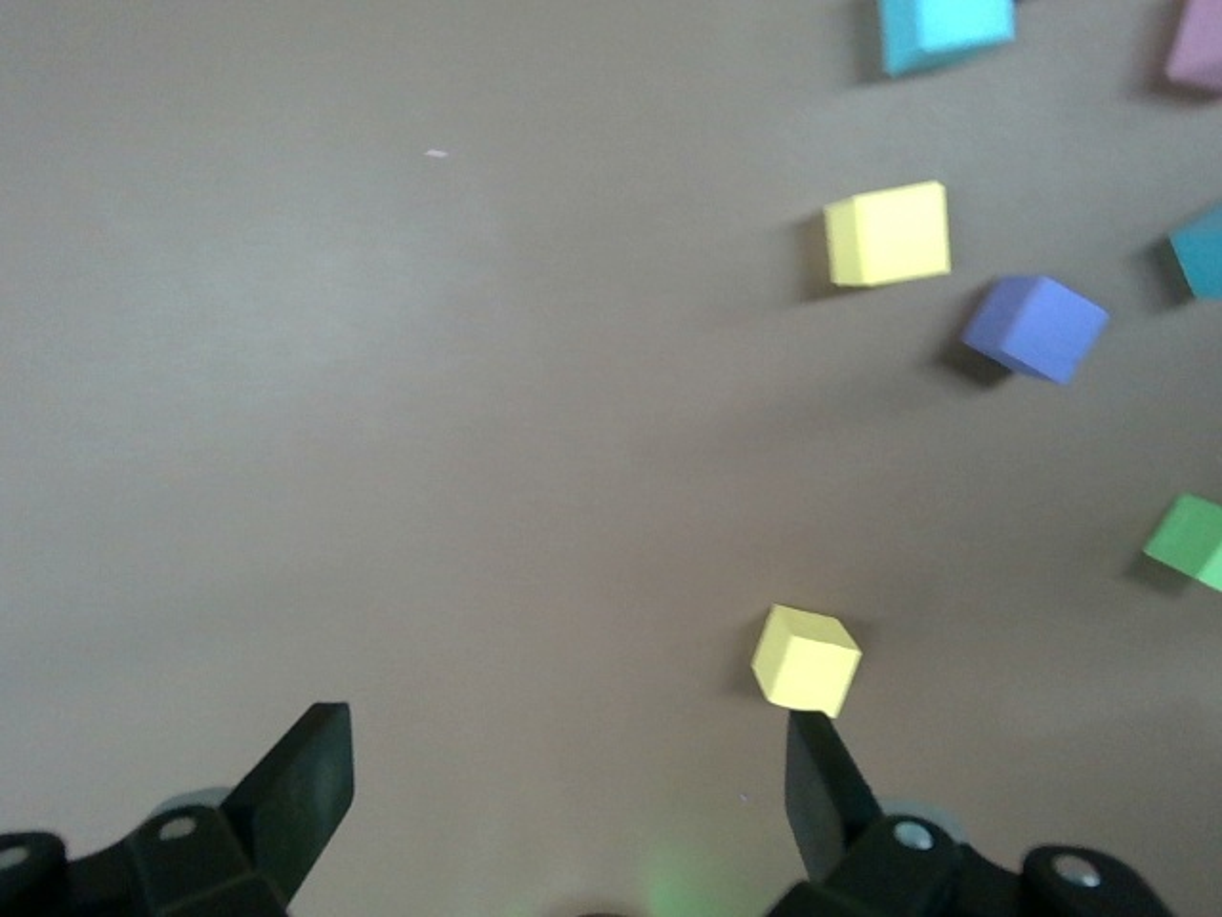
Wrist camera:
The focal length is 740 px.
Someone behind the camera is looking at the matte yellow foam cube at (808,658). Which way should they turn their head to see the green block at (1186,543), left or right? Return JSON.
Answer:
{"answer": "right"}
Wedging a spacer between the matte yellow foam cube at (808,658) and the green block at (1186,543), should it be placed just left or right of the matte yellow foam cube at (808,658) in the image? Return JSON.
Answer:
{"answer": "right"}
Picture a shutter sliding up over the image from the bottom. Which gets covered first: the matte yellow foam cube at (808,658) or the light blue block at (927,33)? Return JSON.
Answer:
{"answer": "the matte yellow foam cube"}
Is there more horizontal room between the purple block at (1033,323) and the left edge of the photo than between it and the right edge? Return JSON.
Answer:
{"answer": "yes"}
